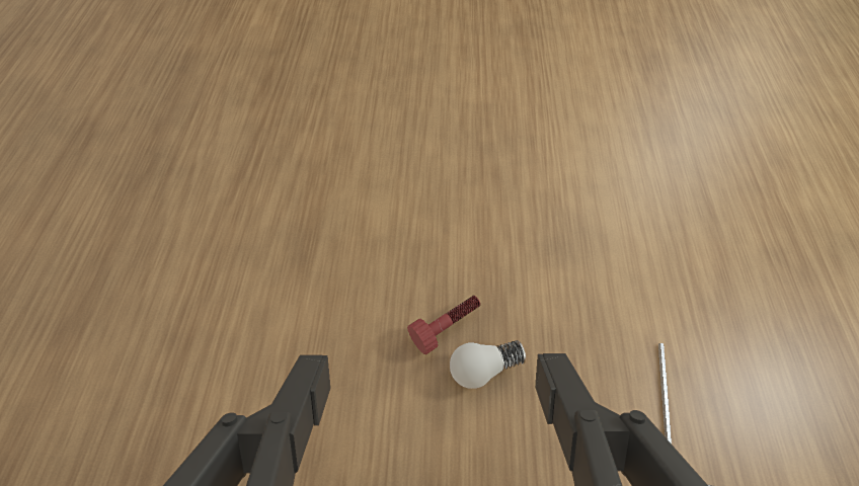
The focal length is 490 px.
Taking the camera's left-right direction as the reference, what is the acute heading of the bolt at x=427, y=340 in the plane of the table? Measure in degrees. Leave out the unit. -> 36
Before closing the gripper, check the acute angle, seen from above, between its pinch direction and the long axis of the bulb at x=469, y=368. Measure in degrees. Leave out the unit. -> 16
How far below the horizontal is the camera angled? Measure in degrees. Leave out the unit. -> 58
